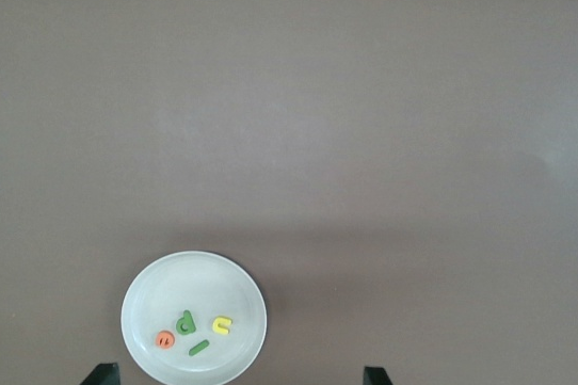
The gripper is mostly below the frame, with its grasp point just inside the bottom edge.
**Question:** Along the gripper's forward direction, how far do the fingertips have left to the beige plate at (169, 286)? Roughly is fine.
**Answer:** 16 inches

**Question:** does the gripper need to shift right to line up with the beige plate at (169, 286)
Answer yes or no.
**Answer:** no

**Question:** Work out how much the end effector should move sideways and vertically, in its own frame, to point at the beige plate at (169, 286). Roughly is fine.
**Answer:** left by 5 inches, then down by 3 inches

